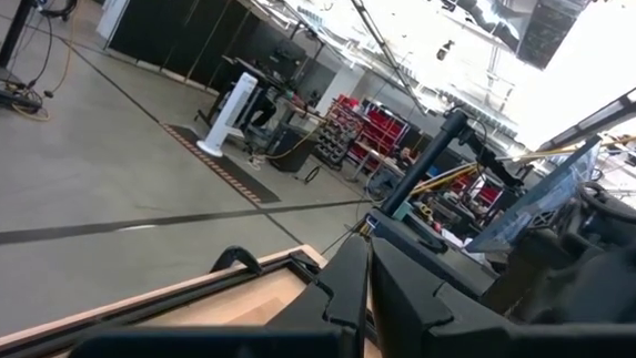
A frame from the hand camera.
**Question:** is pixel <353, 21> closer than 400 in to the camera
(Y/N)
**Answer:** Y

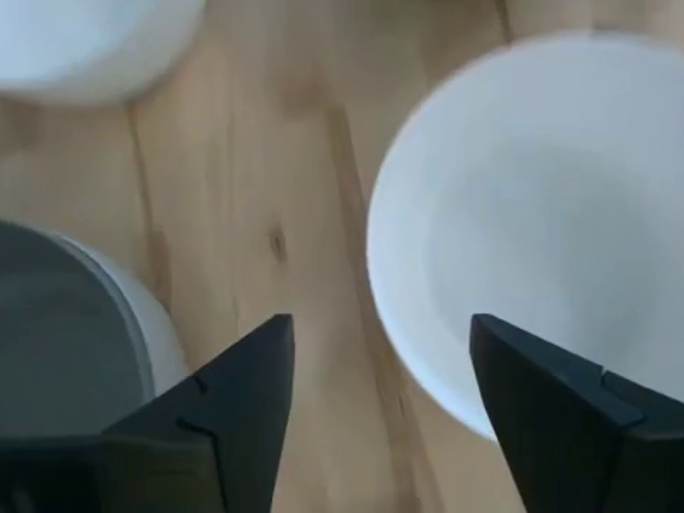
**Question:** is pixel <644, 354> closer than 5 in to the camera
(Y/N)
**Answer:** N

